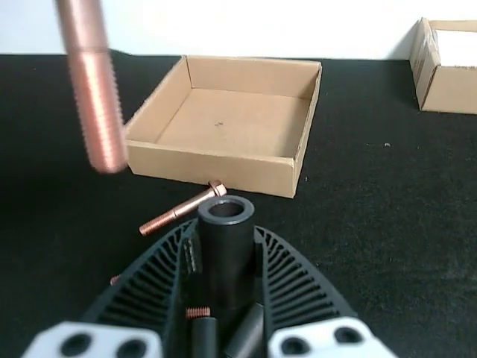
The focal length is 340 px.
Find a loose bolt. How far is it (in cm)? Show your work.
Position in the image: (179, 211)
Edge pixels: (139, 229), (223, 185)
Size in the image = √((223 − 139)² + (229 − 185)²) = 95 px
Real size ≈ 7.7 cm
Distance = focal length × real size / size in the image = 340 × 7.7 / 95 = 27.6 cm
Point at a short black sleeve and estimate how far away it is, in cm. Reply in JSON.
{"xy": [225, 261], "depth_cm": 11.7}
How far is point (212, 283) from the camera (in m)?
0.12
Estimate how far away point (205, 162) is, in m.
0.28
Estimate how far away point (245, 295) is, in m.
0.13
